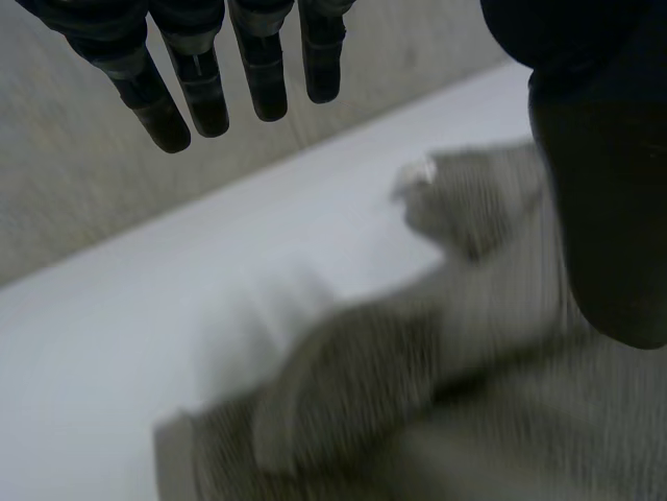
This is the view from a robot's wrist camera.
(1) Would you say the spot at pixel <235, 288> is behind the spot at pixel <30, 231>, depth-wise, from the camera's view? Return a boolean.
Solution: False
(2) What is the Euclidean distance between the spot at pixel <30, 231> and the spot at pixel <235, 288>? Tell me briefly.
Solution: About 34.9 cm.
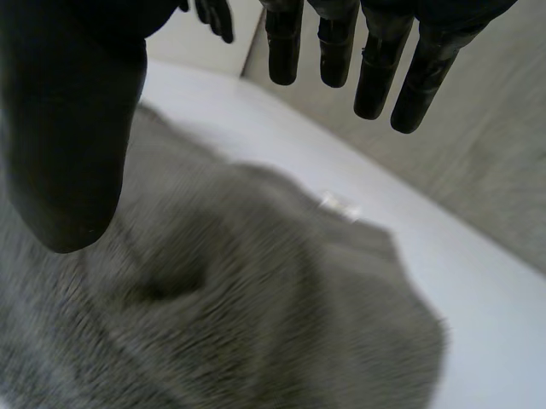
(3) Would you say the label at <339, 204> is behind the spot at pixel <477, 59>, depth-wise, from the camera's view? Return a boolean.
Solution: False
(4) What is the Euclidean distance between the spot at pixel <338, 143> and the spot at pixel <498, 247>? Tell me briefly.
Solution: About 33.8 cm.
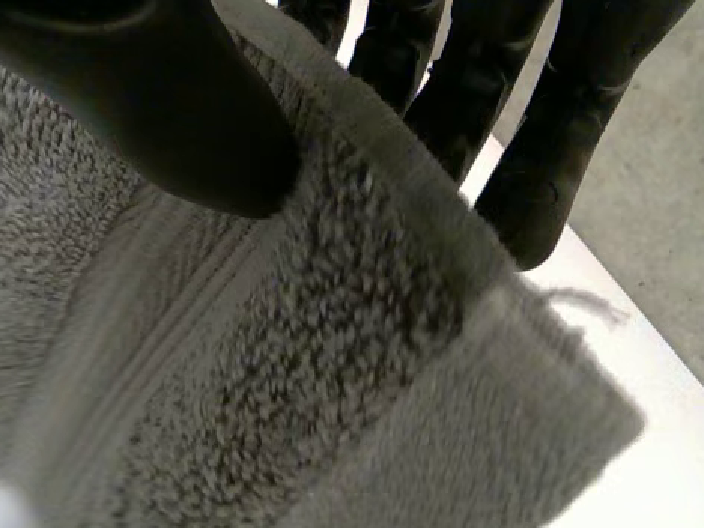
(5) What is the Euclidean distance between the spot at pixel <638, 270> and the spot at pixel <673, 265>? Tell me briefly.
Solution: About 3.3 cm.
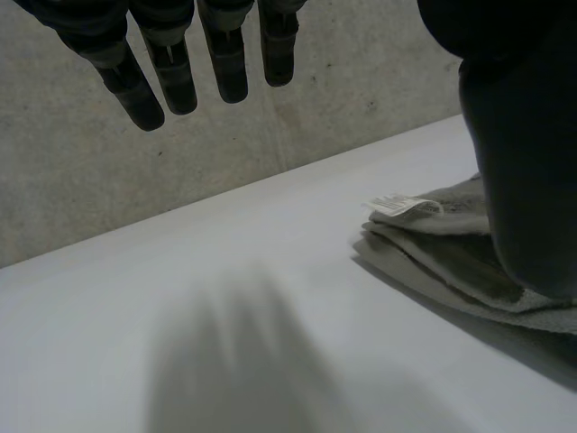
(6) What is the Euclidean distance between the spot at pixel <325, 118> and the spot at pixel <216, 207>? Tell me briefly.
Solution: About 28.5 cm.
